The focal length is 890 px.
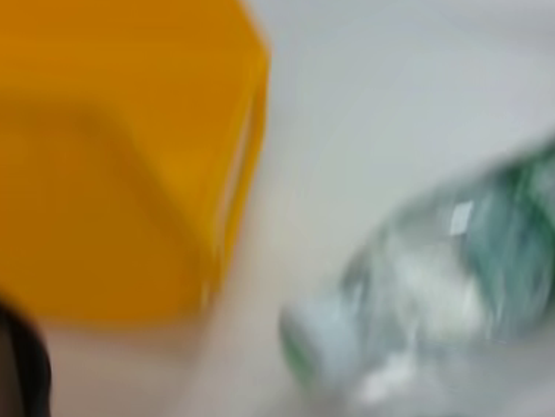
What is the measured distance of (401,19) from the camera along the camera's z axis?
1.845 feet

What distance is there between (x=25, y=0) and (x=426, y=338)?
23.9 cm

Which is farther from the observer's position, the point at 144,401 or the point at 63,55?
the point at 63,55

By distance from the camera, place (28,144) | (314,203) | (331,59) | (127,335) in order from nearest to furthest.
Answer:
1. (28,144)
2. (127,335)
3. (314,203)
4. (331,59)

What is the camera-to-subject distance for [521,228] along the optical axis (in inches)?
13.16

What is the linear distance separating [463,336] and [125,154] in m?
0.139

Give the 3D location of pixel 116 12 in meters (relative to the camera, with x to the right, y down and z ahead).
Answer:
(-0.074, -0.090, 0.409)

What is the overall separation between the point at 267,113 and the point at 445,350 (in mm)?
187

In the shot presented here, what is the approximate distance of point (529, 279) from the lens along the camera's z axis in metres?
0.340

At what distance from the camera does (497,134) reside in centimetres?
46.6

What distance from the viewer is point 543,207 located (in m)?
0.338

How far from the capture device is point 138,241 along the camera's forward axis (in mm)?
329

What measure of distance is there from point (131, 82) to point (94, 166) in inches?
5.14

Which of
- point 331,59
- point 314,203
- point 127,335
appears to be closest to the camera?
point 127,335

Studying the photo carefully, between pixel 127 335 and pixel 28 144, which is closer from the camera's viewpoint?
pixel 28 144

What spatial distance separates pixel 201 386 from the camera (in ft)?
1.093

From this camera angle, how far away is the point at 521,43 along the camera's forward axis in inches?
21.27

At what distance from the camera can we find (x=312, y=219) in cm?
41.1

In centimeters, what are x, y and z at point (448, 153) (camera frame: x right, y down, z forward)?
(8.4, -2.7, 45.3)

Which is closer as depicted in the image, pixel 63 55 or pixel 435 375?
pixel 435 375

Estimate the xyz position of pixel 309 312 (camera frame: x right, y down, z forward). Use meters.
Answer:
(0.011, 0.036, 0.308)

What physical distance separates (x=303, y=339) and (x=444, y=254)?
2.41 inches

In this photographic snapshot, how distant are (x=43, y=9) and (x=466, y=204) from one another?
21.5cm
